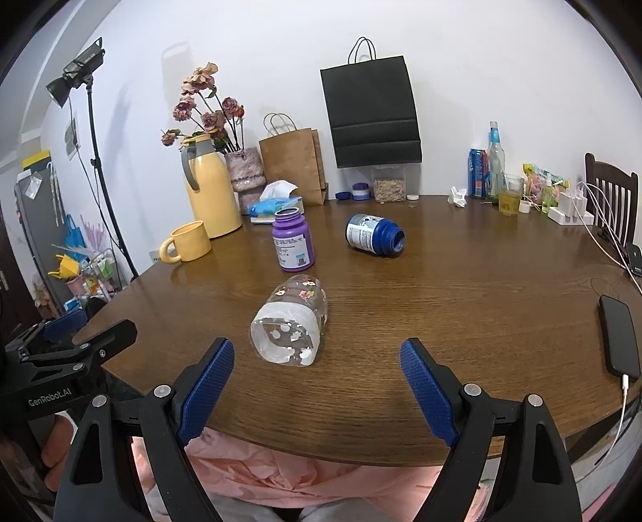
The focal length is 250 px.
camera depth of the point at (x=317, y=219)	66.2 centimetres
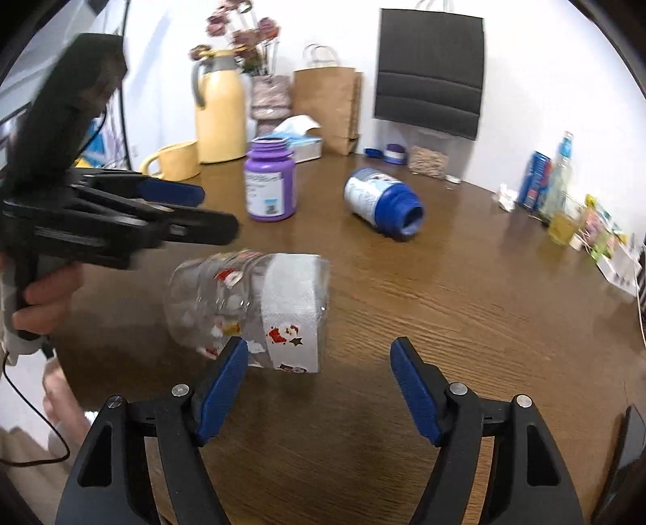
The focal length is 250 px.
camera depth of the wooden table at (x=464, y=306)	20.2 centimetres
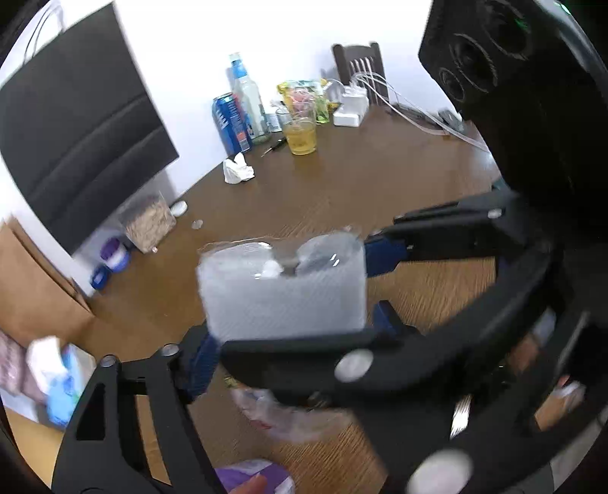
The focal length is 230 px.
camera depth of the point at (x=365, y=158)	44.4 centimetres
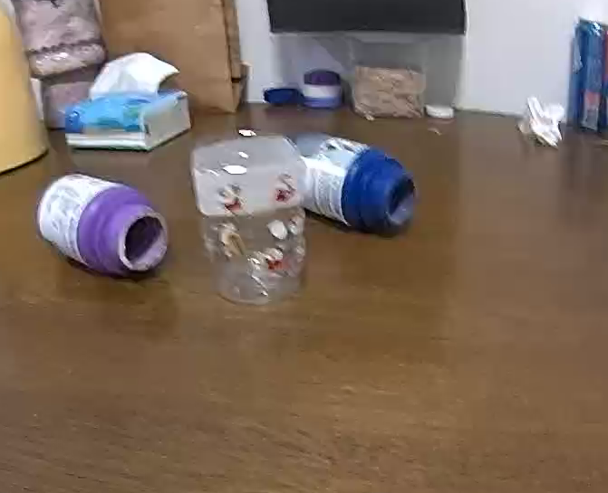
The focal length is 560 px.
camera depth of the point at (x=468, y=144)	64.7 centimetres
